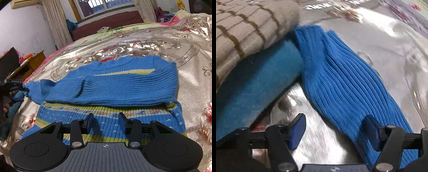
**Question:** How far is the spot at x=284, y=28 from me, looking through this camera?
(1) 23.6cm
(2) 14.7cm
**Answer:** (2) 14.7cm

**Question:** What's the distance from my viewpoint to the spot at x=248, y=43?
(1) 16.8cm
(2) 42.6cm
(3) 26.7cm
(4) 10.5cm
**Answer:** (4) 10.5cm

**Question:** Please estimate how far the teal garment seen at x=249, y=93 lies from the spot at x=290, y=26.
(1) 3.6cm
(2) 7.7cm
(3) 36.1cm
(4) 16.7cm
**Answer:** (2) 7.7cm

